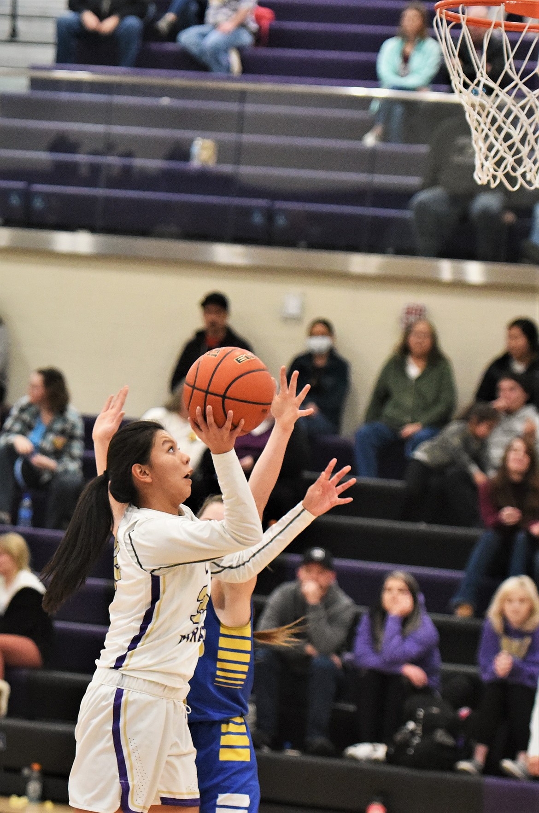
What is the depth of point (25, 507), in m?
15.617
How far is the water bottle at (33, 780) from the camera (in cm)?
1272.7
